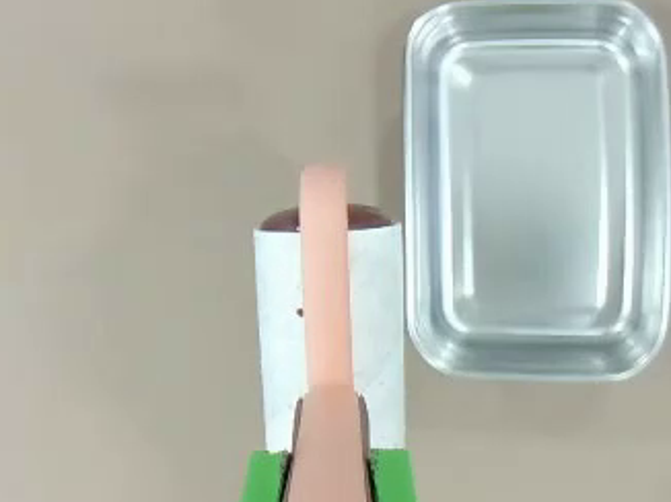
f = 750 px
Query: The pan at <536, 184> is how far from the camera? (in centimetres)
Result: 40.0 cm
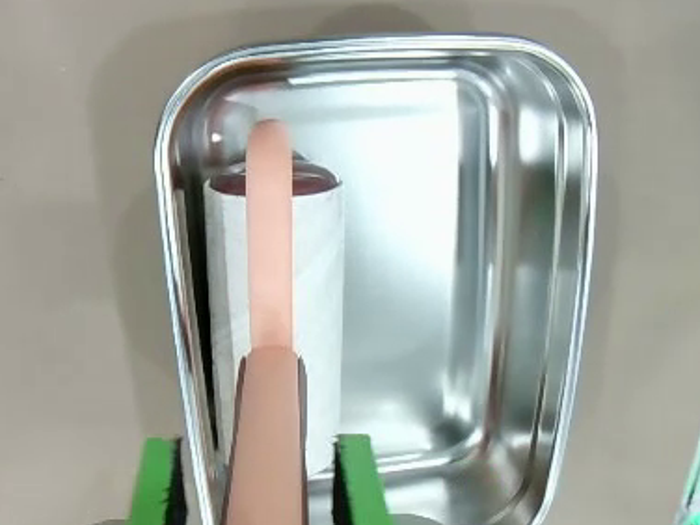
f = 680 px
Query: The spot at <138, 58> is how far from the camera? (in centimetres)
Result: 21.5 cm
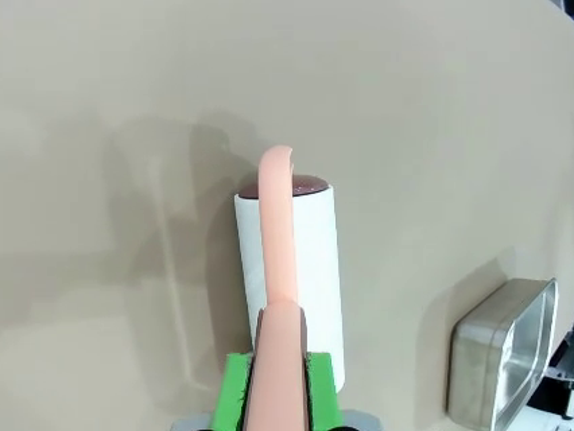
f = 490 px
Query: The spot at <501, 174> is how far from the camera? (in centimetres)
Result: 48.0 cm
